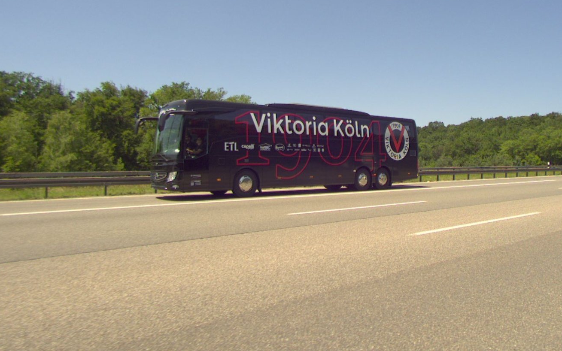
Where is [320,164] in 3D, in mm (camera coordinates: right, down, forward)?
(1678, -434, 17740)

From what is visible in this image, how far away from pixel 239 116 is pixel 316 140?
3288 millimetres

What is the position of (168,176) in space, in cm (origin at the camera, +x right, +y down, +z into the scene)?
(-391, 2, 1535)

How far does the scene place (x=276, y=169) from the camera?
16.4 meters

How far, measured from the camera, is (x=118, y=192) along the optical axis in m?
18.6

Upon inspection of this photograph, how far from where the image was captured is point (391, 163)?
800 inches

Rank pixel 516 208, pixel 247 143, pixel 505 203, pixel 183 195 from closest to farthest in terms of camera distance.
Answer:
pixel 516 208 < pixel 505 203 < pixel 247 143 < pixel 183 195

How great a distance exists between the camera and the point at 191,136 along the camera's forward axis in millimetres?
14588

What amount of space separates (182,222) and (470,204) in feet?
29.6

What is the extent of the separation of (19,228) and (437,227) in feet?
28.3

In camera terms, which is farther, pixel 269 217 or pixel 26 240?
pixel 269 217

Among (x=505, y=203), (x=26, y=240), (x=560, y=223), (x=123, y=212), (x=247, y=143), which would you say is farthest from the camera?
(x=247, y=143)

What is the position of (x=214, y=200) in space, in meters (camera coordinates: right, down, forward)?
(-2.25, 0.80, 14.78)

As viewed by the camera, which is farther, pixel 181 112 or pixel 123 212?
pixel 181 112

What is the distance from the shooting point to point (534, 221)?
9864mm

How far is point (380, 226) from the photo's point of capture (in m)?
9.20

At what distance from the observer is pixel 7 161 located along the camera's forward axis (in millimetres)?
43867

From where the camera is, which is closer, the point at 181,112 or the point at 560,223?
the point at 560,223

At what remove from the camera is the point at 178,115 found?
49.7 ft

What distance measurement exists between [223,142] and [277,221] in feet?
20.3

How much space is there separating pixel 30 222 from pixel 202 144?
292 inches

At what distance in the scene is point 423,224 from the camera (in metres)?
9.36

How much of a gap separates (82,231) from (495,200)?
13.1m
